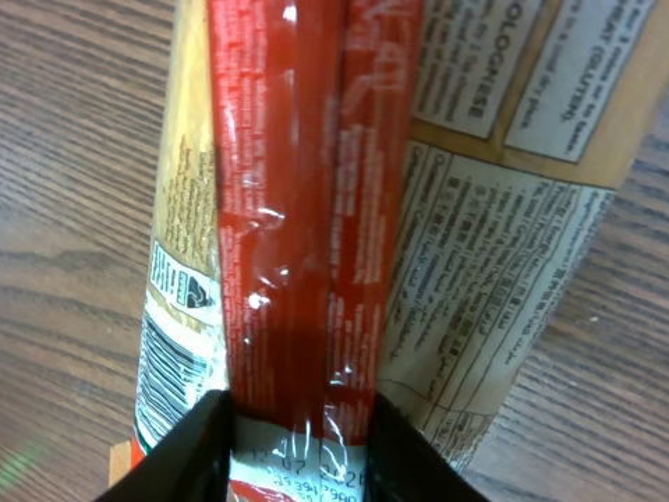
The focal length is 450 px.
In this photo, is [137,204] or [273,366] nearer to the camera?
[273,366]

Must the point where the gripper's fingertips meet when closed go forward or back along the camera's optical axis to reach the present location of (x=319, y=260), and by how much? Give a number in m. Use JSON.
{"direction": "back", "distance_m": 0.026}

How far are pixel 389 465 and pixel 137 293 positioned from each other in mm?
100

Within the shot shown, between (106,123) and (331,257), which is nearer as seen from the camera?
(331,257)

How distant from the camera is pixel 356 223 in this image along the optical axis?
66 millimetres

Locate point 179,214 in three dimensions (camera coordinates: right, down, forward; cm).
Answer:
(-3.1, -0.7, 8.7)

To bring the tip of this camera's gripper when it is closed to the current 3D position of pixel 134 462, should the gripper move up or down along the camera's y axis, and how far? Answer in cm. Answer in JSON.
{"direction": "down", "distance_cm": 2.8}

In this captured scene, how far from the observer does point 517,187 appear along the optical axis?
0.218 feet

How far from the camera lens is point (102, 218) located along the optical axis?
0.435ft

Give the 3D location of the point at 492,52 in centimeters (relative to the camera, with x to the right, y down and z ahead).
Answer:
(2.0, -2.6, 5.9)

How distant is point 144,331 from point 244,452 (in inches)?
1.59

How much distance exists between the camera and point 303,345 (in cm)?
7.4

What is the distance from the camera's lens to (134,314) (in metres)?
0.14

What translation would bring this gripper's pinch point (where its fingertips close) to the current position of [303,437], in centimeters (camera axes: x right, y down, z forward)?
(0.2, -0.1, -1.3)

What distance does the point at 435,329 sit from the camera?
0.252ft

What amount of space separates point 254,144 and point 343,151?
13 mm

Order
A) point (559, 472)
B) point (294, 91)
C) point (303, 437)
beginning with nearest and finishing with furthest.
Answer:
point (294, 91)
point (303, 437)
point (559, 472)

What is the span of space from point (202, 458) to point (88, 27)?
0.365ft

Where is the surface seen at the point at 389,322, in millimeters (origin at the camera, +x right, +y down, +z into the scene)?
(9, 12, 77)

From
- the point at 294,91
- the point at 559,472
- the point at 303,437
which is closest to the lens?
the point at 294,91

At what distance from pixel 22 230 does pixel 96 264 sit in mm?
32

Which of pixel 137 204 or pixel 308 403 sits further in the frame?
pixel 137 204

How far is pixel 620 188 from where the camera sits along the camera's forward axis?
0.301 feet

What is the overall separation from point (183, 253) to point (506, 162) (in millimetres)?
61

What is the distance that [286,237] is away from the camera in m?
0.07

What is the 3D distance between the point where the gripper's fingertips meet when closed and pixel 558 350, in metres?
0.06

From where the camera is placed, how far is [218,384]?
9.4 centimetres
